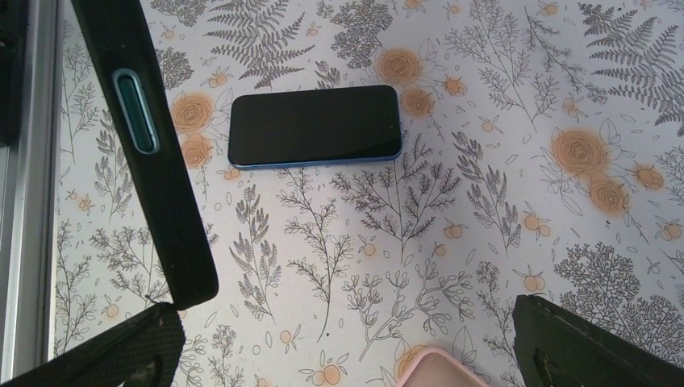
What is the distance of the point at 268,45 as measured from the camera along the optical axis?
33.5 centimetres

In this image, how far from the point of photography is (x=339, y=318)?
0.840 feet

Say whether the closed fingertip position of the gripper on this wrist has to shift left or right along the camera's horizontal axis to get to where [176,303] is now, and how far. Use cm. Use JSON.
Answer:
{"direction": "left", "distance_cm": 4.5}

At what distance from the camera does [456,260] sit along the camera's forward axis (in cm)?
26.6

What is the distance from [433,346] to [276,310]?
0.118 m

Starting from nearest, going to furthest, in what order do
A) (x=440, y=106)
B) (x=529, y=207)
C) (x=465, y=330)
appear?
(x=465, y=330)
(x=529, y=207)
(x=440, y=106)

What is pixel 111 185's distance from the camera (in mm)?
296

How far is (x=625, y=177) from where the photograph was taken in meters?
0.281

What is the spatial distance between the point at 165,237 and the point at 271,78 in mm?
268

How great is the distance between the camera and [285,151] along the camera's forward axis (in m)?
0.290

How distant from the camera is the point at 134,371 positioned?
77 mm

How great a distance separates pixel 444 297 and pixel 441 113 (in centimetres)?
15.6

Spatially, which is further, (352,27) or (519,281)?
(352,27)

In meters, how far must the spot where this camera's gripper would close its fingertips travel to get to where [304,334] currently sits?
0.174

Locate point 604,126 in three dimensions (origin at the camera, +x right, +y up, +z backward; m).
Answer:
(0.225, 0.061, -0.296)

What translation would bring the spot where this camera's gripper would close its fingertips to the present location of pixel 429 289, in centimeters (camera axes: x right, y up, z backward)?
(6.3, -3.6, -16.5)

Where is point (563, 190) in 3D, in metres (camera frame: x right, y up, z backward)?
(0.179, 0.005, -0.279)

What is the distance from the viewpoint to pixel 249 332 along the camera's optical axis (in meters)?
0.255

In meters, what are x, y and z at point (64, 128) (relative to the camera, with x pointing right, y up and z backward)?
(-0.257, 0.063, -0.315)

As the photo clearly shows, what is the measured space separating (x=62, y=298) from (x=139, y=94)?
27.8 cm

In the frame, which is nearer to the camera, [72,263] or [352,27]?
[72,263]

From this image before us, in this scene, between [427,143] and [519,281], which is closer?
[519,281]

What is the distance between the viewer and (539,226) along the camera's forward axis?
0.889 feet

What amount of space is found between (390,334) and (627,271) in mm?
185

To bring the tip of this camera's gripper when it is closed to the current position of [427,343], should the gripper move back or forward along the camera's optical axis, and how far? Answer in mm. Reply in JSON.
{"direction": "forward", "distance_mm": 153}

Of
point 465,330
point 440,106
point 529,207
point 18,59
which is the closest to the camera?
point 465,330

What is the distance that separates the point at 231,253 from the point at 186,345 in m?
0.073
